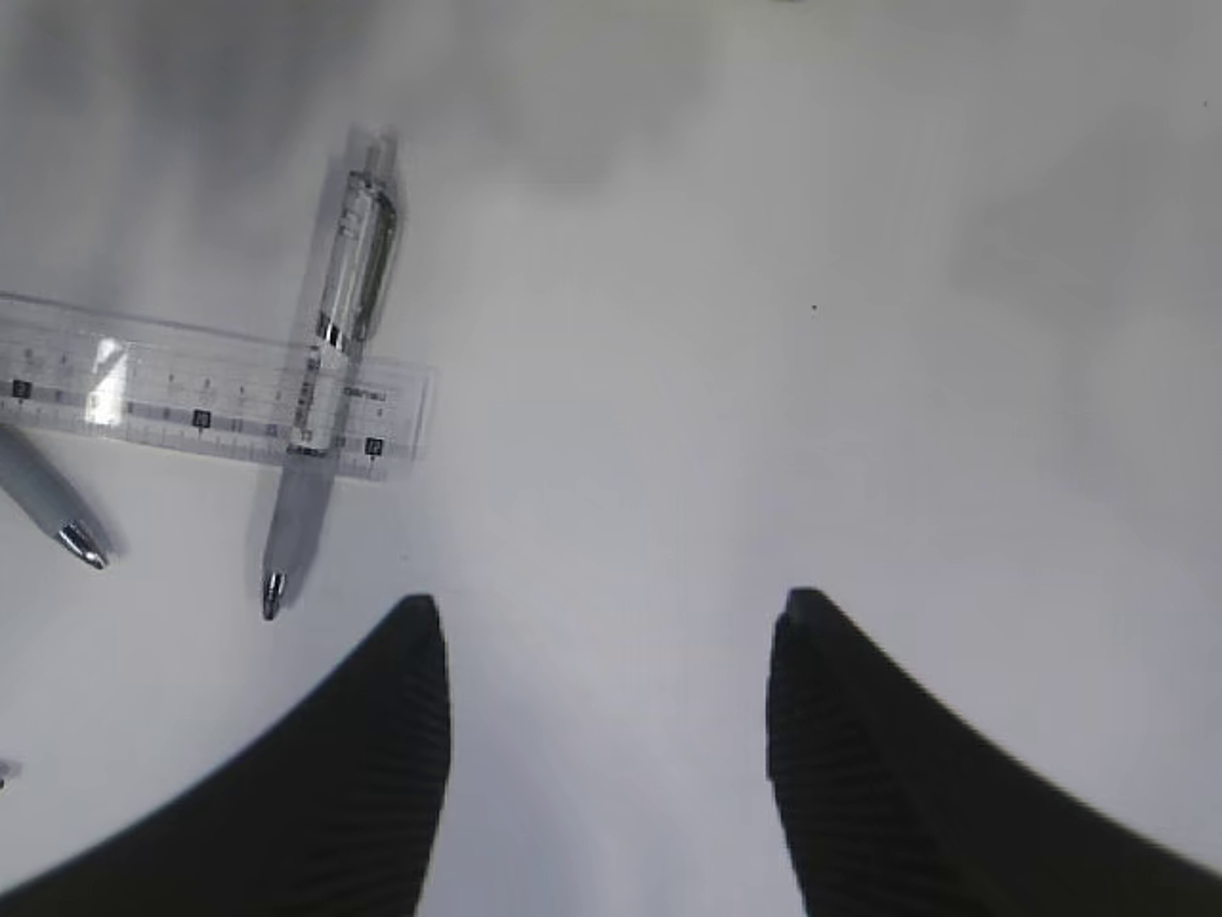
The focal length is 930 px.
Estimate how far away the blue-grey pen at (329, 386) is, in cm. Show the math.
True size ≈ 15.1 cm
Edges: (276, 616), (387, 139)
Apparent size = √((387 - 276)² + (616 - 139)²) = 490 px
Depth = focal length · true size / apparent size = 930 · 15.1 / 490 = 28.7 cm
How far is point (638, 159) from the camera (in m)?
0.296
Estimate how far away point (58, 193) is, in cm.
27.9
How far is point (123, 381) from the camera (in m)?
0.279
